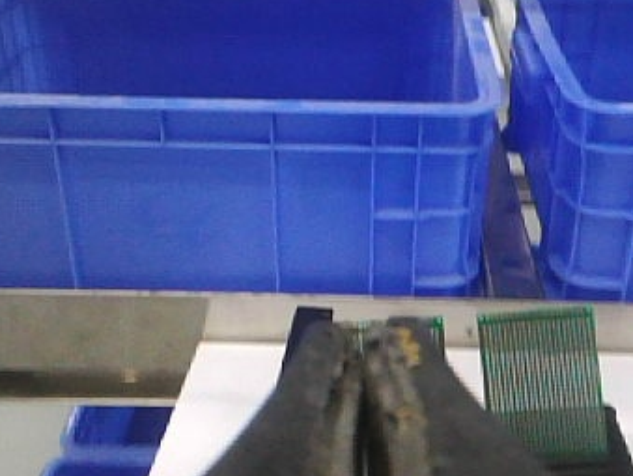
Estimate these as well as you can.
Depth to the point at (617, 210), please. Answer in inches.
Close to 23.2in.
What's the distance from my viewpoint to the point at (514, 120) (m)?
It's roughly 0.825m from the lens.
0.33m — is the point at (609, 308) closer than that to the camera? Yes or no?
No
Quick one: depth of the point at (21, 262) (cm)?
63.8cm.
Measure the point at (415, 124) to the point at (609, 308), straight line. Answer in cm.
That's roughly 19.1cm.
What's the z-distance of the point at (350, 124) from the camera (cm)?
The point at (350, 124) sits about 56.2cm away.
